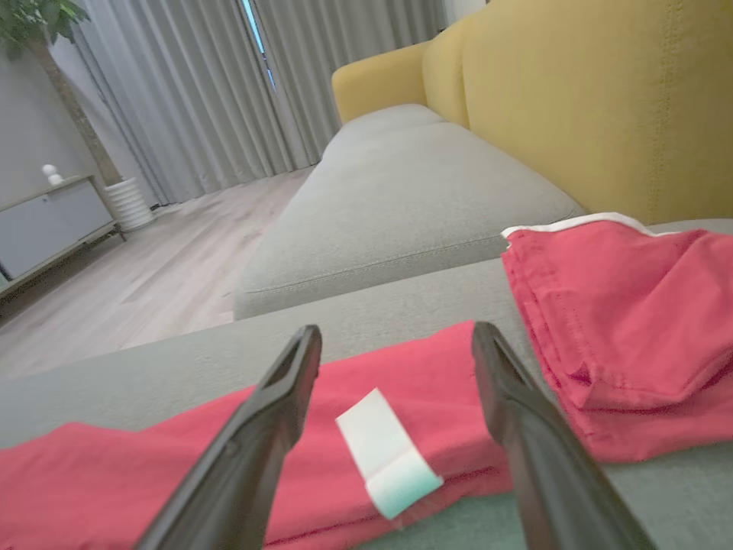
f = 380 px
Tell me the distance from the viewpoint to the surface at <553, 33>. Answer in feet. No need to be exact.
I'd estimate 2 feet.
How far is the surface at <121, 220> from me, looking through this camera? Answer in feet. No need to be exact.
It's 9 feet away.
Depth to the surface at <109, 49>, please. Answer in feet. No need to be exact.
The camera is 11 feet from the surface at <109, 49>.
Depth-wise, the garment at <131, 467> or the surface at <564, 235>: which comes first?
It's the garment at <131, 467>.
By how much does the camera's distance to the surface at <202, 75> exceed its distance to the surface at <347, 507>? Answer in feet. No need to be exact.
Something like 10 feet.
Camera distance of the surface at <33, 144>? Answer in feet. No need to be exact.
Roughly 9 feet from the viewpoint.
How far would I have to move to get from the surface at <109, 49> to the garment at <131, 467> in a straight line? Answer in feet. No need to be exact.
It's about 13 feet.
